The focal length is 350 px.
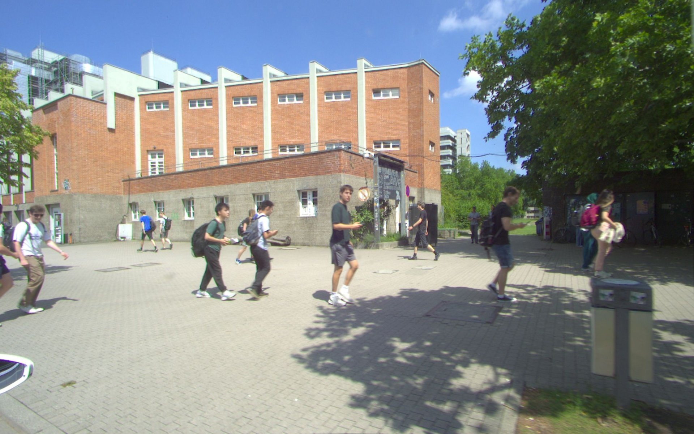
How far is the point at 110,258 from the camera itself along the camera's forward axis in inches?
518

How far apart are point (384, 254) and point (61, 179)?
2331 cm

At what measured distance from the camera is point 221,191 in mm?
19420

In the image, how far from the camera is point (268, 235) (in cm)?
636

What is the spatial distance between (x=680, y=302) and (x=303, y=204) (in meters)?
13.8

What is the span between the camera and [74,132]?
22.3m

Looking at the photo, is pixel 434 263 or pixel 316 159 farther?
pixel 316 159

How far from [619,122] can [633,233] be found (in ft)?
31.2

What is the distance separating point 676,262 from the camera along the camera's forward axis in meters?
9.27

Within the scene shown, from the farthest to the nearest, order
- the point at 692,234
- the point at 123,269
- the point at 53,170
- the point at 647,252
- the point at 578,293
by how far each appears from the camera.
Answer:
1. the point at 53,170
2. the point at 692,234
3. the point at 647,252
4. the point at 123,269
5. the point at 578,293

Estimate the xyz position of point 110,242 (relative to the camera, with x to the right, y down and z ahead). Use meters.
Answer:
(-14.15, 1.08, 21.18)

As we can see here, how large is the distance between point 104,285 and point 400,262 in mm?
7509

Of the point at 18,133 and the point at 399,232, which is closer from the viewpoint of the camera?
the point at 18,133

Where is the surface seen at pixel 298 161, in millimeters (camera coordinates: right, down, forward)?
(-2290, -2785, 16556)

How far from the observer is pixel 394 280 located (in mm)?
7855

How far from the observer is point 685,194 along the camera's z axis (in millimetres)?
15011

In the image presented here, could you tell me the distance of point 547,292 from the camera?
6.12 meters

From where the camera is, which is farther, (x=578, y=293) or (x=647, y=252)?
(x=647, y=252)

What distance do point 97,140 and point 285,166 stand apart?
49.7 feet

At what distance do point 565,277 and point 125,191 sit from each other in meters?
26.6

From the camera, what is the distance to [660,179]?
15.3 meters

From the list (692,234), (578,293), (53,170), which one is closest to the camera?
(578,293)

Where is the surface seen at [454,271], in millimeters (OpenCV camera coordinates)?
(2590, 1122, 8615)
